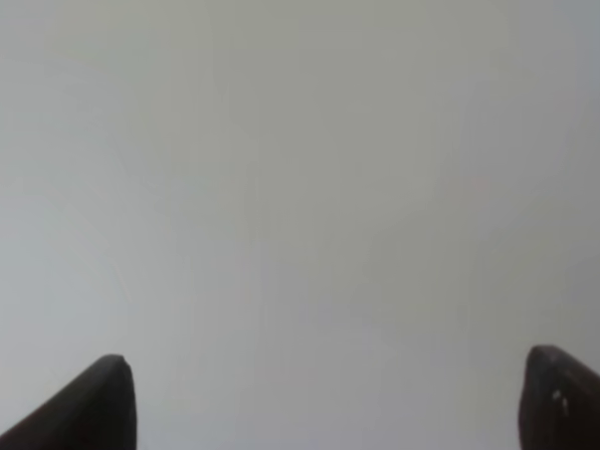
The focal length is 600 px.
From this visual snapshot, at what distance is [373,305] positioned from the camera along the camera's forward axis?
11.02 inches

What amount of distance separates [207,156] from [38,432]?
0.712ft

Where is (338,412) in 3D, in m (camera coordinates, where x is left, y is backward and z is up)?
(-0.018, -0.277, -0.085)

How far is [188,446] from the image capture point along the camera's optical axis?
0.280 meters

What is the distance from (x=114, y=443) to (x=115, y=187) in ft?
0.685

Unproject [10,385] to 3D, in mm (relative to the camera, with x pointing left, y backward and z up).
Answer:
(136, -286, -75)

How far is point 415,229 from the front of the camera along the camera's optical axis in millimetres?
281

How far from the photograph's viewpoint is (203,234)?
0.940 ft

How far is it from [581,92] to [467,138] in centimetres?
5.5

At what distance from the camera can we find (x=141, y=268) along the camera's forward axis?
0.287 meters

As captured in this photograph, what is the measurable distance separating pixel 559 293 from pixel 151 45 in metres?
0.223

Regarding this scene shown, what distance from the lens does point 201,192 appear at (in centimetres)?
28.8

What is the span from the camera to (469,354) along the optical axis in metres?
0.276

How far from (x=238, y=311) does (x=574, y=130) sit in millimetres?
175

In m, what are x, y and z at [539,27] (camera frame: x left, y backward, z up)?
(-0.111, -0.283, 0.092)

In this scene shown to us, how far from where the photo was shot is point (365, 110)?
286 millimetres

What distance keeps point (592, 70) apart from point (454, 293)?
0.120 meters

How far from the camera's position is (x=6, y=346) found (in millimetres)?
288
